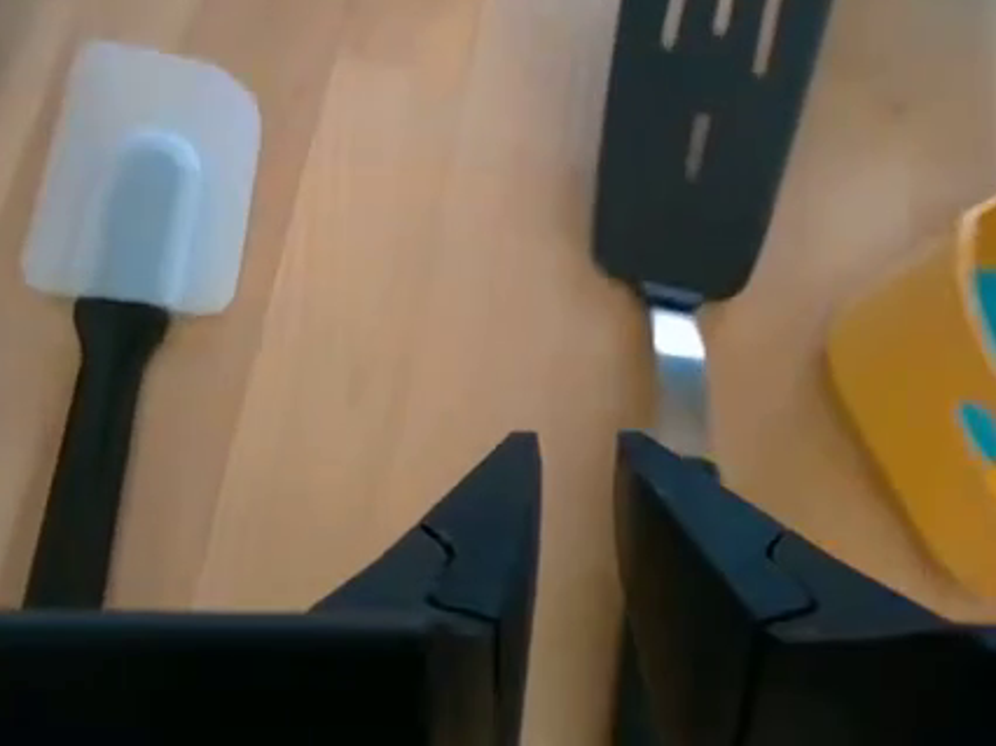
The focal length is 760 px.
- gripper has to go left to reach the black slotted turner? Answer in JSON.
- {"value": false}
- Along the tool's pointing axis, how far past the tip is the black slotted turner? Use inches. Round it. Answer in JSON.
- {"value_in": 7}
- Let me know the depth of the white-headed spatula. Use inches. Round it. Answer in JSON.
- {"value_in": 9}
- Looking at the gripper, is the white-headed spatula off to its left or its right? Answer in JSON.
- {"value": "left"}
